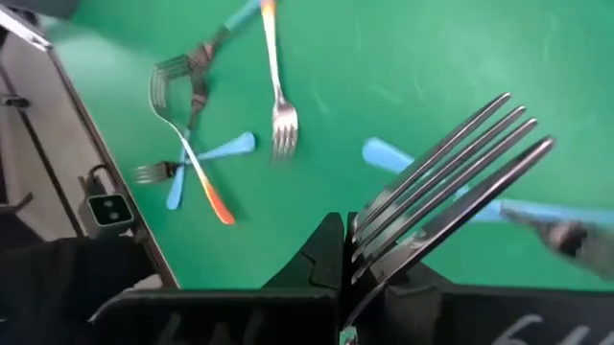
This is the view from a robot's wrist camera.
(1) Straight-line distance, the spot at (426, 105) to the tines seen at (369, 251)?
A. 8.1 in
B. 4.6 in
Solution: A
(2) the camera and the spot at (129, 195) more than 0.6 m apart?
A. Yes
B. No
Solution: B
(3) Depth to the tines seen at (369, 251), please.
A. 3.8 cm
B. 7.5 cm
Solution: B
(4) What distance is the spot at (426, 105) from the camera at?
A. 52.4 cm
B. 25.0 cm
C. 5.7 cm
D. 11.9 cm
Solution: B
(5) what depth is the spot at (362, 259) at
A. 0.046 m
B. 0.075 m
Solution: B
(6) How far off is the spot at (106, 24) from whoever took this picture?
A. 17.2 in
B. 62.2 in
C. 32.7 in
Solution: A
